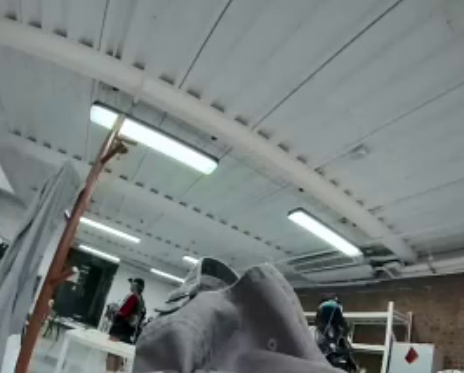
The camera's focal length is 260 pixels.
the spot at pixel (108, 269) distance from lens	5.24 m.
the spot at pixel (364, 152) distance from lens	2.44 m.
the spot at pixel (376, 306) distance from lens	3.98 m.
